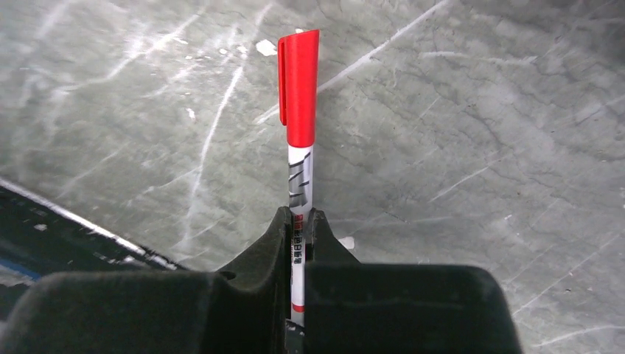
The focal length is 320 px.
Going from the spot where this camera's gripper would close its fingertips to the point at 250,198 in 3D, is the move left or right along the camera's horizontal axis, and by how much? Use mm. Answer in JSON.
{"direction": "left", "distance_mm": 30}

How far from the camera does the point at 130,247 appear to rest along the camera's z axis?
18.6 cm

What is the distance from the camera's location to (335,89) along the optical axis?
5.47 inches

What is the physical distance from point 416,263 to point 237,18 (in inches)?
6.19

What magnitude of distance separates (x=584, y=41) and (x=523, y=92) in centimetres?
2.7

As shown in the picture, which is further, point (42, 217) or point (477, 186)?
point (42, 217)

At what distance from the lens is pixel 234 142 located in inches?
6.01

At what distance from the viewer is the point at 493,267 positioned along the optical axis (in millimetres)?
179

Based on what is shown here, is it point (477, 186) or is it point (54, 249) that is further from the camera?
point (54, 249)

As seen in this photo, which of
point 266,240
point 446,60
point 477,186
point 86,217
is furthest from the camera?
point 86,217

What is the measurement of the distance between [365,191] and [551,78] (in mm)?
93

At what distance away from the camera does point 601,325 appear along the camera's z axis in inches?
7.71

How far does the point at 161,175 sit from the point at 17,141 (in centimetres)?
7.2

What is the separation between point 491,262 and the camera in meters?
0.18

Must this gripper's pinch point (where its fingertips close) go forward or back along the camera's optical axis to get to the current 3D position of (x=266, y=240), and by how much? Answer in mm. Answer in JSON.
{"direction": "back", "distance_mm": 45}

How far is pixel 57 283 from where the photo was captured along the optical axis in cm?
3.5

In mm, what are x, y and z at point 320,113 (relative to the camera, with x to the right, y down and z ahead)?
(1, -28, 144)

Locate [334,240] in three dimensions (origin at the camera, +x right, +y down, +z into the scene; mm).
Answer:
(5, 21, 102)

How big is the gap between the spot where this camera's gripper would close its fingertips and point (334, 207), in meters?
0.02

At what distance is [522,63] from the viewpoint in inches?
5.11

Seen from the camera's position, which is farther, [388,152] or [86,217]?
[86,217]

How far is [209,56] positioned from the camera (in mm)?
135

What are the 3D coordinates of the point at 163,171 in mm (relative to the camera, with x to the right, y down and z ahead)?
(-78, -2, 162)

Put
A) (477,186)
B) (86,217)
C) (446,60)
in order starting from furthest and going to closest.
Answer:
(86,217)
(477,186)
(446,60)

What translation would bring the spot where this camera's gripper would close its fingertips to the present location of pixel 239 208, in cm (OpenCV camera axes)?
(-3.6, -0.1, 2.0)

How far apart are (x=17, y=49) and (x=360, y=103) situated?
0.15 metres
